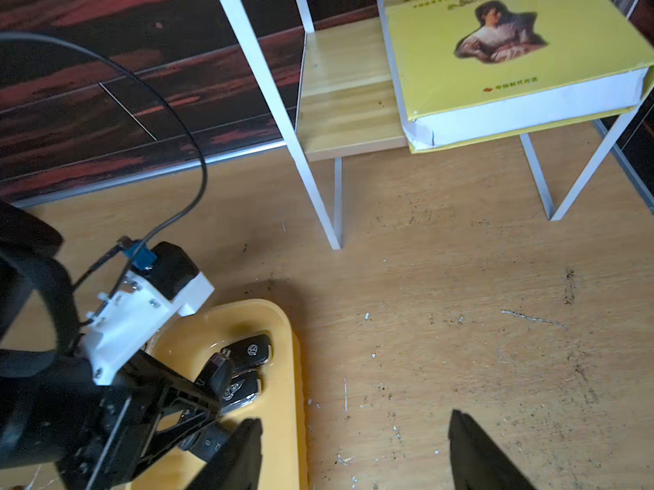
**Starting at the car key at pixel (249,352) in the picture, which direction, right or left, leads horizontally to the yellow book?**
right

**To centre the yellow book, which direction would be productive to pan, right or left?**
right

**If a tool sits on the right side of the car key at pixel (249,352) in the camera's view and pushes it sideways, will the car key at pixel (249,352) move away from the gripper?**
yes

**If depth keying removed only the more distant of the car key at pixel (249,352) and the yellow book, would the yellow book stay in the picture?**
yes

